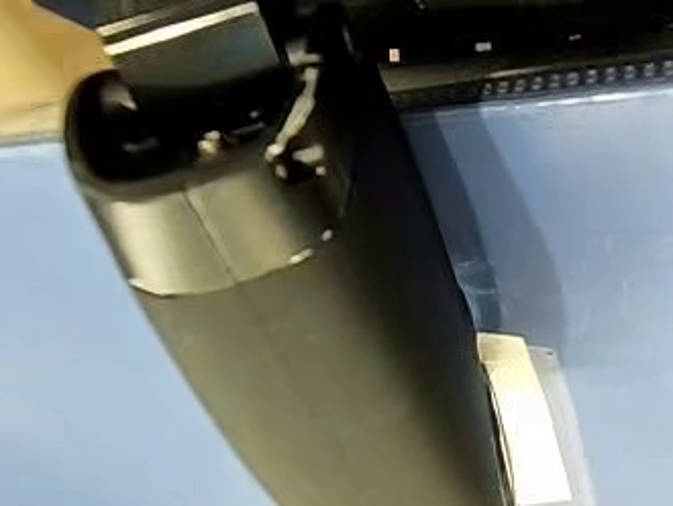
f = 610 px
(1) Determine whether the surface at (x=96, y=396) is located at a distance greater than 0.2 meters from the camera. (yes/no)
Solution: no
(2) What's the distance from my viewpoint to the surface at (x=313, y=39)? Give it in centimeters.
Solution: 6.3 centimeters
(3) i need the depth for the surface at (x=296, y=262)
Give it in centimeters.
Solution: 6.2 centimeters
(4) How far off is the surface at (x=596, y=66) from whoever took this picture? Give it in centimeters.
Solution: 7.4 centimeters
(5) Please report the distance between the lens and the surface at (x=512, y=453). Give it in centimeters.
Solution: 12.5 centimeters
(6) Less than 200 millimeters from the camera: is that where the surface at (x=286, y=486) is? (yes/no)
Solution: yes
